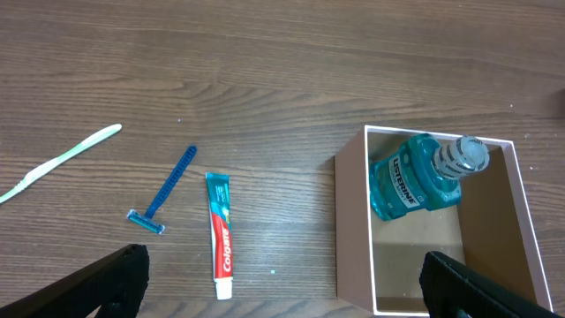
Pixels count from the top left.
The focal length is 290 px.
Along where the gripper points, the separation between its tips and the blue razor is 0.198 m.
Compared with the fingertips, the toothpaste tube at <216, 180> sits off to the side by 0.082 m to the left.
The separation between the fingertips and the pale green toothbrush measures 0.354 m.
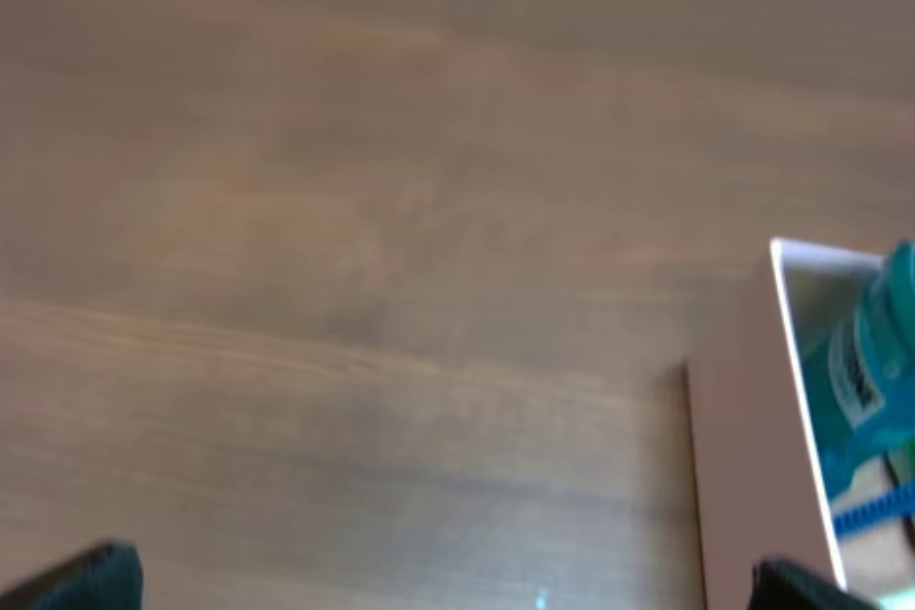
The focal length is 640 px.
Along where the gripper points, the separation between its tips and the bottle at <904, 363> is 0.153 m.
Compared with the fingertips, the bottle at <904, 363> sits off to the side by 0.184 m to the right.
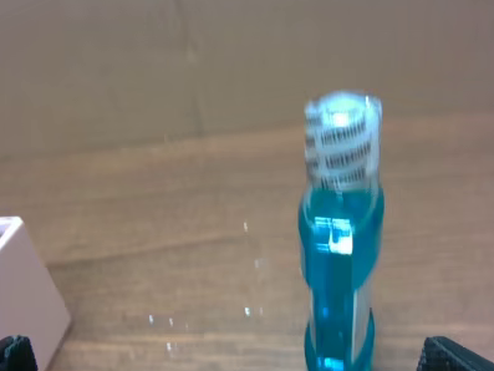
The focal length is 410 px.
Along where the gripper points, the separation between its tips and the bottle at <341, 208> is 0.085 m.
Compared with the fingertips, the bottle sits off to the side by 0.051 m to the right.
